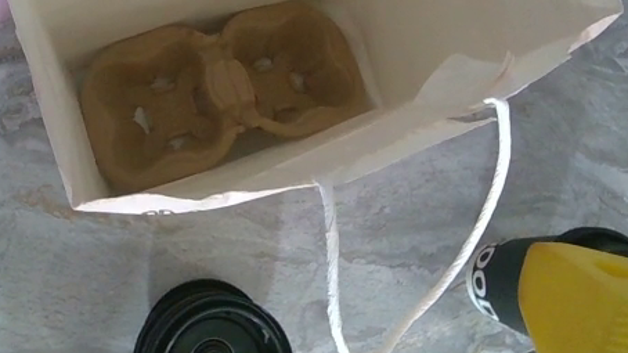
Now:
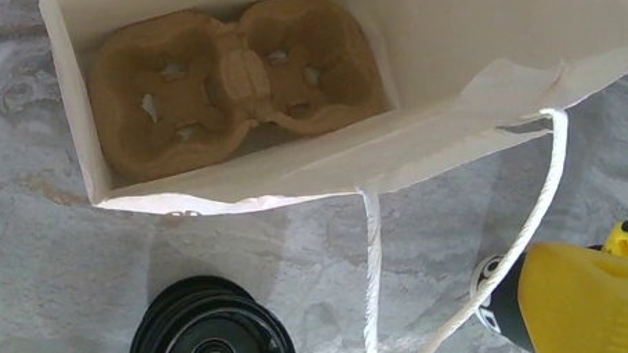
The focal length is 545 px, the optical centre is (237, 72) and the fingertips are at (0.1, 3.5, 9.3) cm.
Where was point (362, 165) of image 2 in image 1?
[326, 160]
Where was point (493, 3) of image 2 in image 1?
[455, 2]
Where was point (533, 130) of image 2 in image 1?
[480, 119]
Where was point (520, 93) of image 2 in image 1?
[471, 85]
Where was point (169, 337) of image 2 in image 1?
[167, 338]
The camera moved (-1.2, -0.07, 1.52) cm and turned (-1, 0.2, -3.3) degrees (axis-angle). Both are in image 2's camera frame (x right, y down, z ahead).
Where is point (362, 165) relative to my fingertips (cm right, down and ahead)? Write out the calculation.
Same point in image 1: (326, 160)
Lens distortion: small
With the camera's turn undone = (326, 160) rotated by (1, -0.2, 3.3) degrees = (319, 155)
Shift in x = 319 − 362 = -43 px
Pixels from centre = 319 − 237 = 82 px
Depth = (focal length × move right − pixels from centre × move ahead) / shift = (545 × (-1.2) − 82 × 1.52) / (-43) = (-654 − 124.64) / (-43) = -778.64 / (-43) = 18.1 cm
Right of the camera = (x − centre x) × depth / focal length = (362 − 237) × 18.1 / 545 = 4.2 cm
Down from the camera = (y − centre y) × depth / focal length = (165 − 72) × 18.1 / 545 = 3.1 cm
From the fingertips = (right, down, depth) − fingertips = (4.2, 3.1, 18.1) − (0.1, 3.5, 9.3) = (4.1, -0.4, 8.8) cm
Between the fingers? no
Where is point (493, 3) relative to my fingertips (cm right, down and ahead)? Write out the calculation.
Same point in image 1: (455, 2)
Lens distortion: small
With the camera's turn undone = (455, 2) rotated by (1, -0.2, 3.3) degrees = (457, 5)
Shift in x = 457 − 493 = -36 px
Pixels from centre = 457 − 237 = 220 px
Depth = (focal length × move right − pixels from centre × move ahead) / shift = (545 × (-1.2) − 220 × 1.52) / (-36) = (-654 − 334.4) / (-36) = -988.4 / (-36) = 27.5 cm
Right of the camera = (x − centre x) × depth / focal length = (493 − 237) × 27.5 / 545 = 12.9 cm
Down from the camera = (y − centre y) × depth / focal length = (3 − 72) × 27.5 / 545 = -3.5 cm
From the fingertips = (right, down, depth) − fingertips = (12.9, -3.5, 27.5) − (0.1, 3.5, 9.3) = (12.8, -7.0, 18.2) cm
Between the fingers? no
